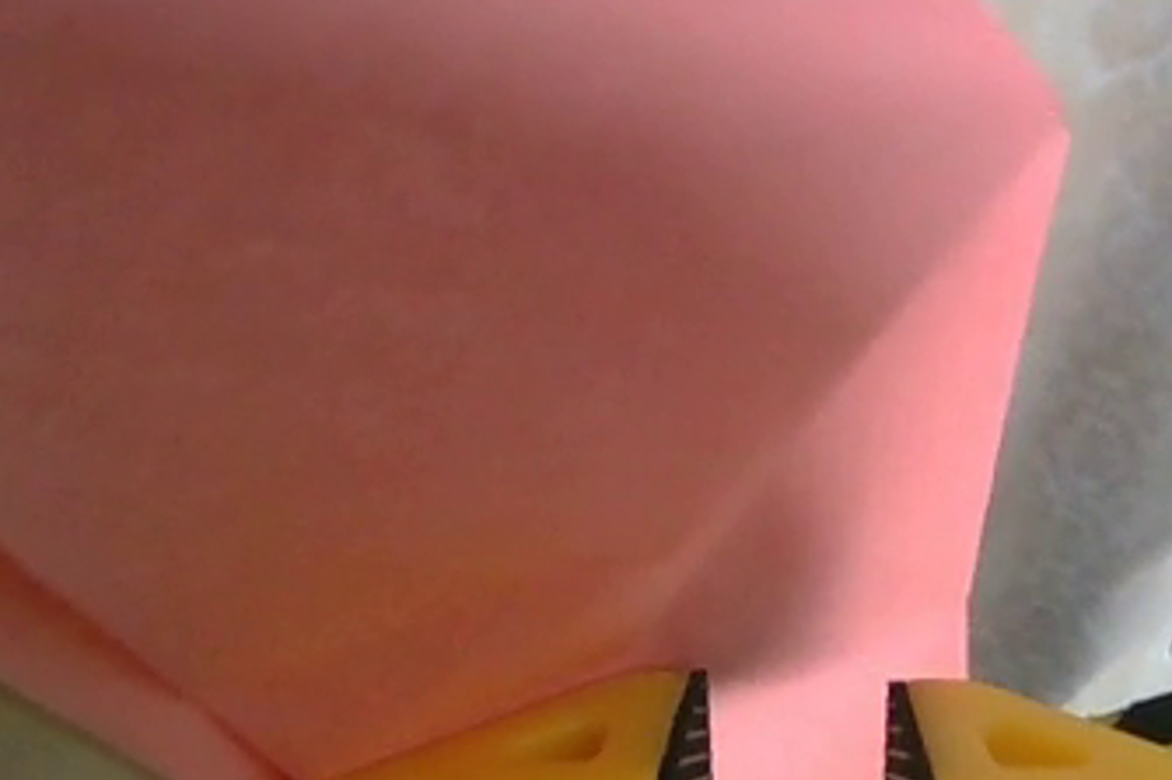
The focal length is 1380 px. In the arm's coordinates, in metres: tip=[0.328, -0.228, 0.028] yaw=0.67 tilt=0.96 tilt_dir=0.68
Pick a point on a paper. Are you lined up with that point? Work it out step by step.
Paper: at (323, 89)
Where the gripper would land if it went straight down: (723, 700)
Offset right in the picture ~ -0.023 m
Offset up in the picture ~ 0.051 m
Picture right, in the arm's axes = (cos(yaw), sin(yaw)) = (cos(0.67), sin(0.67)) = (0.784, 0.621)
Picture up, in the arm's axes = (-sin(yaw), cos(yaw)) = (-0.621, 0.784)
Move = offset right * picture right + offset up * picture up = -0.023 * (0.784, 0.621) + 0.051 * (-0.621, 0.784) = (-0.050, 0.026) m
New position = tip + move = (0.328, -0.228) + (-0.050, 0.026) = (0.278, -0.202) m
Length of the move = sqrt((-0.050)**2 + 0.026**2) = 0.056 m
Lined up (within 0.02 m)? 0.056 >= 0.02, so no
